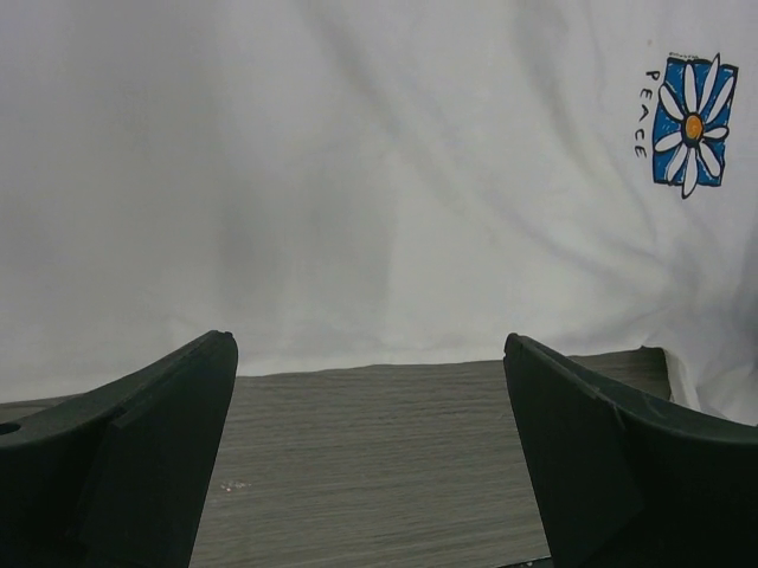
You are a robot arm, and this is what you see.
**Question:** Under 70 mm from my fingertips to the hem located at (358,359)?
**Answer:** nope

